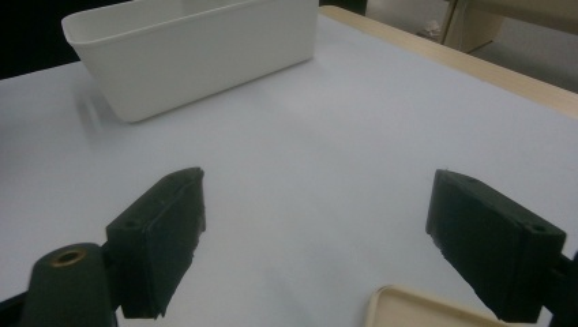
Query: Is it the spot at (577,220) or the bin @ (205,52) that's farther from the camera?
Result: The bin @ (205,52)
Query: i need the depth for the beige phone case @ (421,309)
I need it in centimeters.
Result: 18 centimeters
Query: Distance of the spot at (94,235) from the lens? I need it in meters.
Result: 0.23 meters
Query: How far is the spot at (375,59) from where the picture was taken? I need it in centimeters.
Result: 40 centimeters
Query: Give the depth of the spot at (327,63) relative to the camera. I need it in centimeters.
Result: 40 centimeters
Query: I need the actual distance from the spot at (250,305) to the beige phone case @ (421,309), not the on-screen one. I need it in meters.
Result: 0.10 meters
